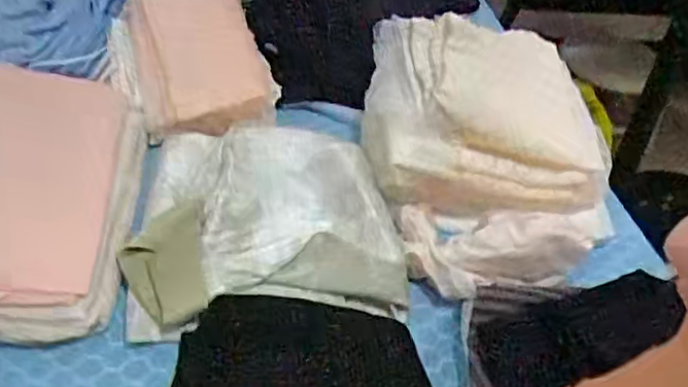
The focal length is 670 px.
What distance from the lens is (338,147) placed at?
25.67 inches

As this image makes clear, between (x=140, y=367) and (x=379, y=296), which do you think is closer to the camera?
(x=140, y=367)

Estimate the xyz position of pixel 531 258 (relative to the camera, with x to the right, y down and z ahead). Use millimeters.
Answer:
(155, 54, 554)

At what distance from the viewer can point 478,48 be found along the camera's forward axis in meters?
0.640

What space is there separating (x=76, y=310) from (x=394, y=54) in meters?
0.379

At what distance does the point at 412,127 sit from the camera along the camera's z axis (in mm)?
607

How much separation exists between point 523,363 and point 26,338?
354 millimetres

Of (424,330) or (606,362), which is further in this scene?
(424,330)

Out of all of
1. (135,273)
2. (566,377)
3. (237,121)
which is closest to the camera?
(566,377)

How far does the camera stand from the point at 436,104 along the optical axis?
0.612 metres

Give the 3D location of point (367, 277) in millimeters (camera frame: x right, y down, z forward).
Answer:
(18, 67, 535)

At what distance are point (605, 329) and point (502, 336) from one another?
0.239ft

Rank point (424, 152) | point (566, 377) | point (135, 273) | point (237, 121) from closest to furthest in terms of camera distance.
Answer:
1. point (566, 377)
2. point (135, 273)
3. point (424, 152)
4. point (237, 121)

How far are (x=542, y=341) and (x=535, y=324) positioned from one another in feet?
0.046

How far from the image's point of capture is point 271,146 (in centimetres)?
65.3

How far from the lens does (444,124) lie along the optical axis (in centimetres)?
61.1

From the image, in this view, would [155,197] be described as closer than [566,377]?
No

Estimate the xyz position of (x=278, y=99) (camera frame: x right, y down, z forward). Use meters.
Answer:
(-0.069, -0.100, 0.716)

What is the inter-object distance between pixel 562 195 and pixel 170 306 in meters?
0.355

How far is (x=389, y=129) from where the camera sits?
617 mm

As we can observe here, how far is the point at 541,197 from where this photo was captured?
0.611 m

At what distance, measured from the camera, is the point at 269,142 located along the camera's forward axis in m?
0.656

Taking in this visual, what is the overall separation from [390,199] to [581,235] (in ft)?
0.574
